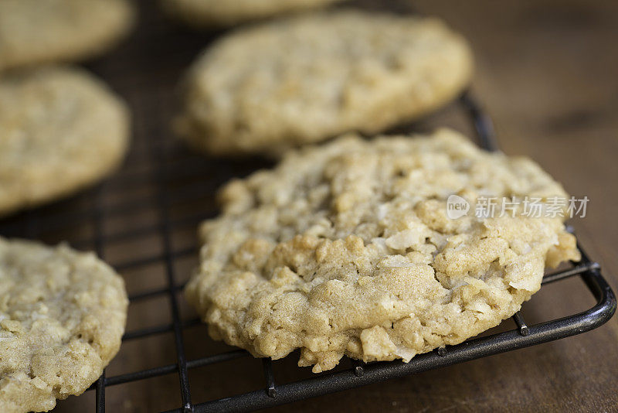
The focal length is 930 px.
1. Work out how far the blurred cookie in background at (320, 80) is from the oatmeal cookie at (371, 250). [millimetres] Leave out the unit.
73
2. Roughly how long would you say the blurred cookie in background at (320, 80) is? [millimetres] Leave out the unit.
77
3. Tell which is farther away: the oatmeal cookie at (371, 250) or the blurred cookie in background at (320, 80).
blurred cookie in background
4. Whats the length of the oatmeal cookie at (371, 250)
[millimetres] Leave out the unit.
75
